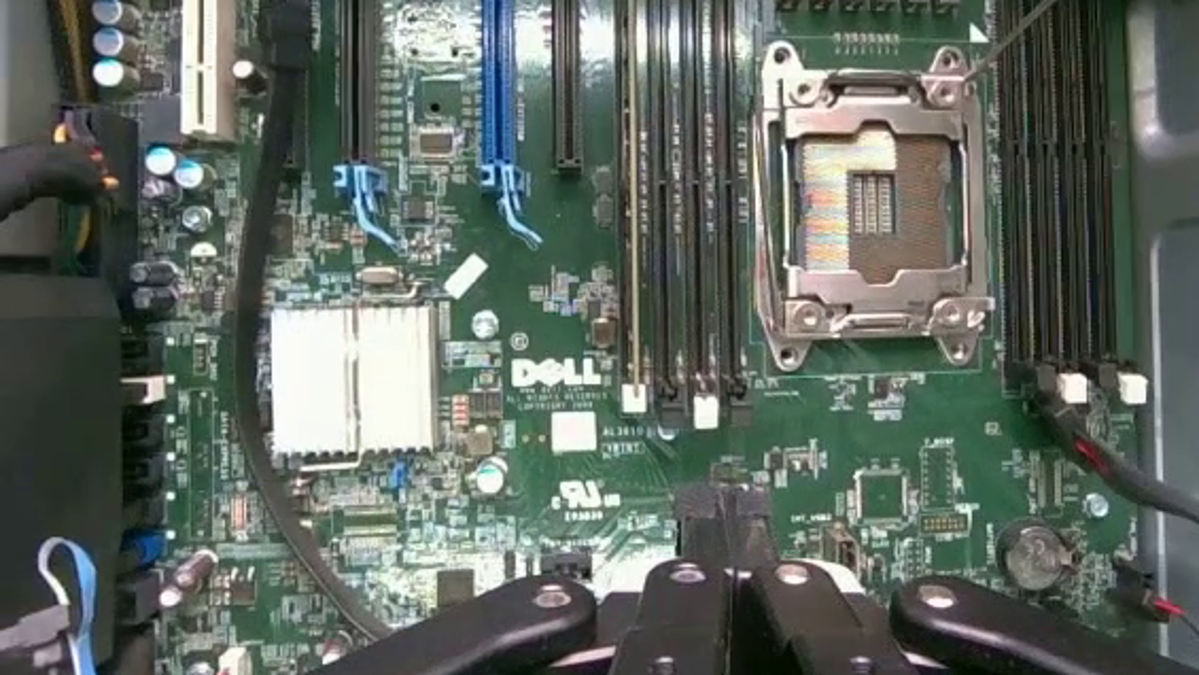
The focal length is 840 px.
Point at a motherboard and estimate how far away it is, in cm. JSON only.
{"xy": [663, 200], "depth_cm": 25.7}
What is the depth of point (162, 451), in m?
0.239
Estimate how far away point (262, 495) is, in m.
0.235
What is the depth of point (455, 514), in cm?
24.8
